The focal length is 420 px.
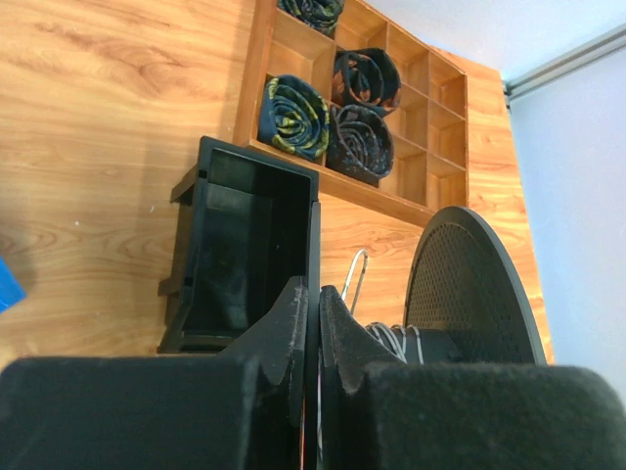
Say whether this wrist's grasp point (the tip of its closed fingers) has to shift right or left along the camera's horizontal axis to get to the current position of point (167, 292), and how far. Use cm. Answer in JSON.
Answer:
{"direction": "left", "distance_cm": 12.4}

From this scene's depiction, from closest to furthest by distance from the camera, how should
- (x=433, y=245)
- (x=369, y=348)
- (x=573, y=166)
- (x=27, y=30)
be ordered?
(x=369, y=348)
(x=433, y=245)
(x=27, y=30)
(x=573, y=166)

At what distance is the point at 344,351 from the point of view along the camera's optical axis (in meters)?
0.09

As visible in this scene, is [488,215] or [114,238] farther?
[488,215]

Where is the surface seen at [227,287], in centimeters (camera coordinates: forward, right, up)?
(42.3, -8.5, -5.2)

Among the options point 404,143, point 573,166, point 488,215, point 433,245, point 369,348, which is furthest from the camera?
point 573,166

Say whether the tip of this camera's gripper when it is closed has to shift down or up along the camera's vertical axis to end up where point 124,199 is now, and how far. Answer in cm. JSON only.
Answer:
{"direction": "up", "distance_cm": 5.3}

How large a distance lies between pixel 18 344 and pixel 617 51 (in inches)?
37.79

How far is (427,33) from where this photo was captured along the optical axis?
0.69 meters

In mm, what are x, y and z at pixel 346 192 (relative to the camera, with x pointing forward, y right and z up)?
(510, 41, 51)

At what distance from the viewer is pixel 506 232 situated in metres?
0.73

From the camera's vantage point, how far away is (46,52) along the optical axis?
14.61 inches

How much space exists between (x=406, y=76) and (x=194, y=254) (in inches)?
18.53

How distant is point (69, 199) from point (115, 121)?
0.09m

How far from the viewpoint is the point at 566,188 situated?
80.5cm

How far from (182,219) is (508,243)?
1.894 feet

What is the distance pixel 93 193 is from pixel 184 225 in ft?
0.29

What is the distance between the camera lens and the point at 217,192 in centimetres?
43.6

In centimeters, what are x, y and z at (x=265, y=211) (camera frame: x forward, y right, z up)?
(46.3, -5.2, 2.6)

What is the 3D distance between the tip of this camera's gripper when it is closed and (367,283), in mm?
391

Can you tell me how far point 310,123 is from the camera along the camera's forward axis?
47.2cm

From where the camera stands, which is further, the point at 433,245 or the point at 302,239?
the point at 302,239

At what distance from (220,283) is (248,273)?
3.3 centimetres

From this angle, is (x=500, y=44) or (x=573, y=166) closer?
(x=500, y=44)

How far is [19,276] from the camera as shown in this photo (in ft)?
1.08

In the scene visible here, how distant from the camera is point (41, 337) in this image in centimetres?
33.0

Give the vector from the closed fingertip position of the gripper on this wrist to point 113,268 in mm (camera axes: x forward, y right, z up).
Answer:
(220, -175, -10)
